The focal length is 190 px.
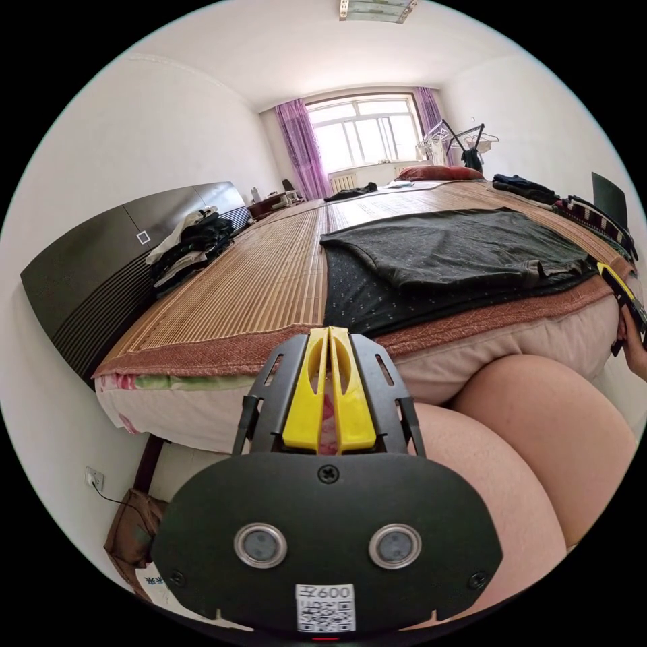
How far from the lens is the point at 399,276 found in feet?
0.983

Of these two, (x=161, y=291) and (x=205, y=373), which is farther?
(x=161, y=291)

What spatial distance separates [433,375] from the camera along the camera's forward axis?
0.228m

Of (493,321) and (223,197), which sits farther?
(223,197)

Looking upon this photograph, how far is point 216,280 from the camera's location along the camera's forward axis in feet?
2.232

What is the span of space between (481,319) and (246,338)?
1.256 ft

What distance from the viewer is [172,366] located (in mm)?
322

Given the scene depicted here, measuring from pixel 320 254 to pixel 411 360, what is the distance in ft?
1.480

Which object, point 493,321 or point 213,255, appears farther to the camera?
point 213,255

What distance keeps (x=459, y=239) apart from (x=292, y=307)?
0.466m

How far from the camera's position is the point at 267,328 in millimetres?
347

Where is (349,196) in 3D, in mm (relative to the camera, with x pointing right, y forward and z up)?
(212, 1549, 1268)

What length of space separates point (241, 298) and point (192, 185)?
237.2 cm

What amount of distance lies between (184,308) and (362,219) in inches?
31.84

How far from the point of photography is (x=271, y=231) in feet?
3.670

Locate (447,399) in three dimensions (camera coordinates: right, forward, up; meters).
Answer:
(0.184, 0.245, -0.108)

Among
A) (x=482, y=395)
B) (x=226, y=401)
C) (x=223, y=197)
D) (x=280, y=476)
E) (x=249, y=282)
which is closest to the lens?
(x=280, y=476)

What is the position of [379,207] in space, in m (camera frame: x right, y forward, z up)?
(0.286, 0.889, 0.666)

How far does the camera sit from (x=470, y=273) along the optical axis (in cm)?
25.8

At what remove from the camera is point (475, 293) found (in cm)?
23.4

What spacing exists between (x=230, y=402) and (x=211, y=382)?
52 mm

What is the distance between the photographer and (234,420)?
0.931ft

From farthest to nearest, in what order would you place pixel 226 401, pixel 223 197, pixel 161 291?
pixel 223 197, pixel 161 291, pixel 226 401
